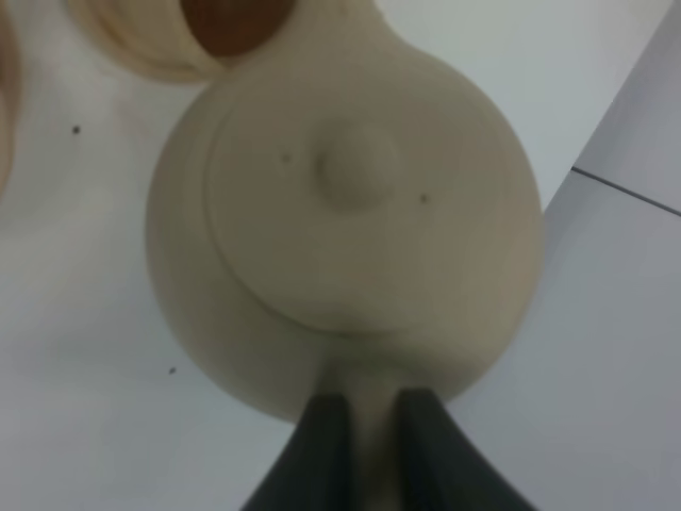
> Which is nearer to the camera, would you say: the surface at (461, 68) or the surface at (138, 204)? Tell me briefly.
The nearer one is the surface at (138, 204).
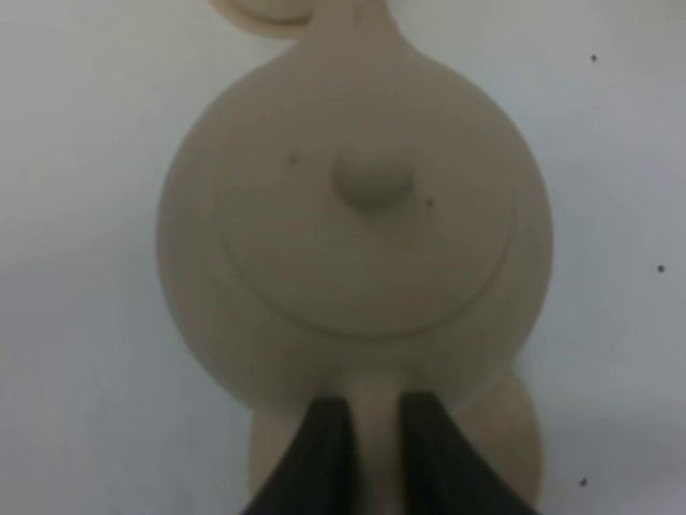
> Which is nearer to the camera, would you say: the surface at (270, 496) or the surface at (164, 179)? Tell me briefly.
The nearer one is the surface at (270, 496).
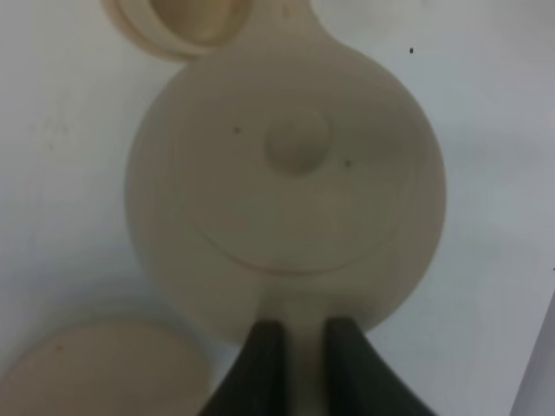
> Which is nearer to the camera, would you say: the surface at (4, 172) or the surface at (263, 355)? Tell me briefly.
The nearer one is the surface at (263, 355).
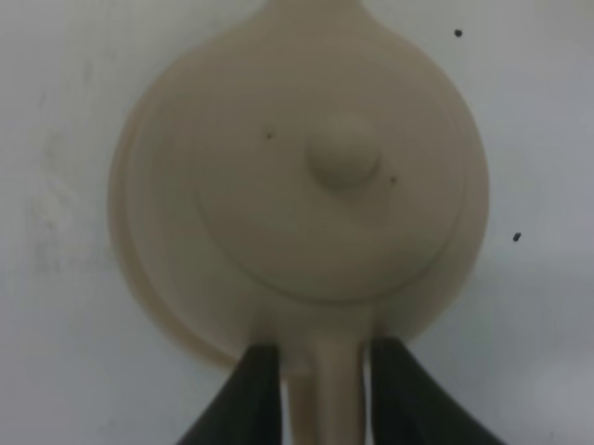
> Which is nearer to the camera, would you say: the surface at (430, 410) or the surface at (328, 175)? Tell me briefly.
The nearer one is the surface at (430, 410).
